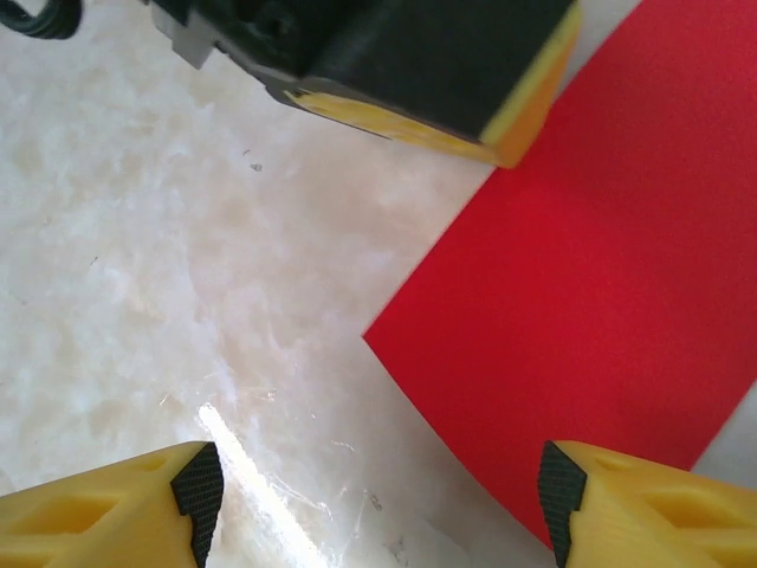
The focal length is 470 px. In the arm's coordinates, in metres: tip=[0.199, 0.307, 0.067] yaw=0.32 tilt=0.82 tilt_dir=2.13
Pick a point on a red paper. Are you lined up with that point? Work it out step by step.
Red paper: pixel (582, 308)
Where the gripper would land if lowered vertically: (426, 460)
Offset right in the picture ≈ 0.052 m
Offset up in the picture ≈ 0.046 m
Picture right, in the arm's axes = (cos(yaw), sin(yaw)) = (cos(0.32), sin(0.32)) = (0.949, 0.315)
Picture up, in the arm's axes = (-sin(yaw), cos(yaw)) = (-0.315, 0.949)
Move = offset right * picture right + offset up * picture up = 0.052 * (0.949, 0.315) + 0.046 * (-0.315, 0.949) = (0.035, 0.060) m
New position = tip + move = (0.199, 0.307) + (0.035, 0.060) = (0.234, 0.367) m
Length of the move = sqrt(0.035^2 + 0.060^2) = 0.069 m
Lined up (within 0.02 m)? 0.069 >= 0.02, so no
